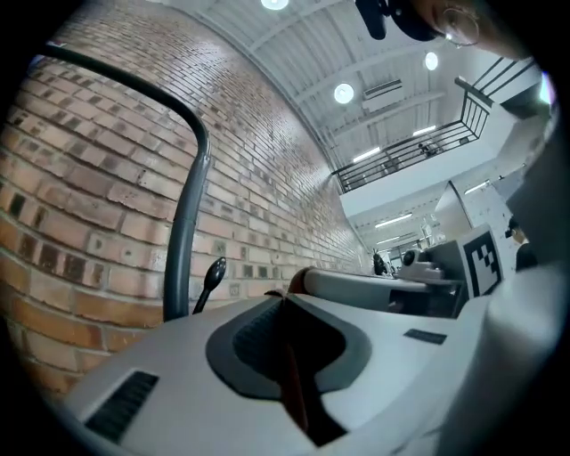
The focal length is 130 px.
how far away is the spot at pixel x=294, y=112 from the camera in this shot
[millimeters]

about 2706 millimeters

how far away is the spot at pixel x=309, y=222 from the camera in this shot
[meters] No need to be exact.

about 1.00 meters

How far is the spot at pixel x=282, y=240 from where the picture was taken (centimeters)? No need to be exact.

about 65 centimeters

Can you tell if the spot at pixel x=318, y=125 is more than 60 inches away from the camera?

yes

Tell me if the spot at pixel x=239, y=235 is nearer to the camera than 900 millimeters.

yes

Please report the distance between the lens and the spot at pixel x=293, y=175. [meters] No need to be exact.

about 1.04 meters

